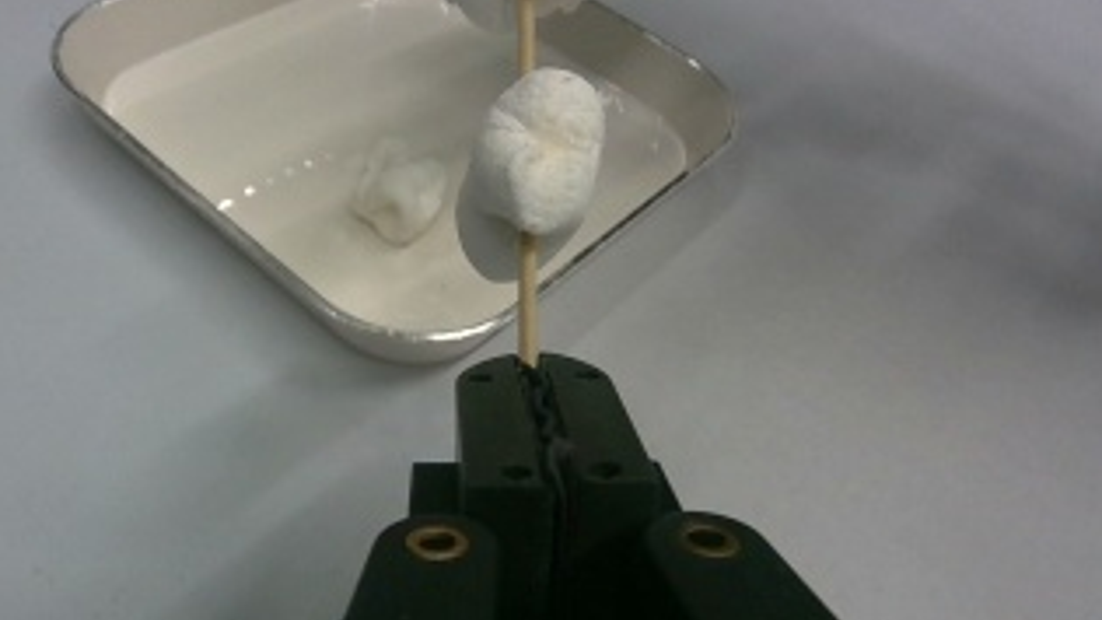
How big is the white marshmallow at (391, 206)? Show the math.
True size ≈ 1.9 cm
Endpoints: (379, 232), (413, 163)
Apparent size = √((413 - 379)² + (232 - 163)²) = 77 px
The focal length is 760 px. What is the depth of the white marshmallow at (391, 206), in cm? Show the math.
Distance = focal length × true size / apparent size = 760 × 1.9 / 77 = 18.8 cm
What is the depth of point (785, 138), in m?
0.250
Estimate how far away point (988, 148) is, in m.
0.262
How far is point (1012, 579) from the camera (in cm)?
17.0
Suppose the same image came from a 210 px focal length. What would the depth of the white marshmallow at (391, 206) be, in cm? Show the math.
Distance = focal length × true size / apparent size = 210 × 1.9 / 77 = 5.2 cm
